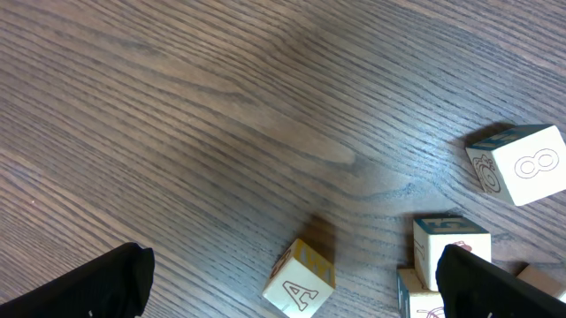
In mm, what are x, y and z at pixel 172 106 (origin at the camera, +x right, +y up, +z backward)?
(-77, 37, -195)

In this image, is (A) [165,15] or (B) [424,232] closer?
(B) [424,232]

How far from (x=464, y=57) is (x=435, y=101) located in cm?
2.9

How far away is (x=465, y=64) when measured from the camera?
16.5cm

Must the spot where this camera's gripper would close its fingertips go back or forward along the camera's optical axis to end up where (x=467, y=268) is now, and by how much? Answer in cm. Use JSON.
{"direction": "back", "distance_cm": 1.7}

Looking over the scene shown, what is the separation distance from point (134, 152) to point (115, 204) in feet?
0.14

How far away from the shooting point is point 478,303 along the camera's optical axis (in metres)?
0.07

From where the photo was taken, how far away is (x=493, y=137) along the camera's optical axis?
0.527ft

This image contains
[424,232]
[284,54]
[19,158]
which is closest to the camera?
[424,232]

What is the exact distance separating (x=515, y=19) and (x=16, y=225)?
369 millimetres

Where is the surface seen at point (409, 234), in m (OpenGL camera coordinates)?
(0.078, -0.046, -0.177)

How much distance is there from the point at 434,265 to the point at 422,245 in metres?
0.01

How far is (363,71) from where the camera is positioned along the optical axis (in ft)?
0.57

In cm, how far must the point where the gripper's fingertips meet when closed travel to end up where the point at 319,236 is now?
9.5

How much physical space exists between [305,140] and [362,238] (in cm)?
7.2

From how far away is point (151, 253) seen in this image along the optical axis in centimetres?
9.9

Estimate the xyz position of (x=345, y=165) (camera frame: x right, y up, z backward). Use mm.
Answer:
(38, -3, -180)

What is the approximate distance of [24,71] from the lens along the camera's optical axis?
211 millimetres

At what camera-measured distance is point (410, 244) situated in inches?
7.00

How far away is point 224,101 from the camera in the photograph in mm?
189

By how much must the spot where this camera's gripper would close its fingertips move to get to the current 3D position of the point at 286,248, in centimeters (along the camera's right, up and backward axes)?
(0.2, -2.5, -9.5)

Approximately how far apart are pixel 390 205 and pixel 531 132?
7.9 centimetres

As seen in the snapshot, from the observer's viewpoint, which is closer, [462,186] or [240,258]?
[462,186]

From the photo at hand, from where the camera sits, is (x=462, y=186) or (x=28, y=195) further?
(x=28, y=195)

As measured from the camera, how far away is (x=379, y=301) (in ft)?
0.60

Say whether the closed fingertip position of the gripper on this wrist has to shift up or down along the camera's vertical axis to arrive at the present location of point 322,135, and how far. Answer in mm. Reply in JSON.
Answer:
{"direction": "up", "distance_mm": 49}

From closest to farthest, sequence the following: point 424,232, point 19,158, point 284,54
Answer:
point 424,232 < point 284,54 < point 19,158
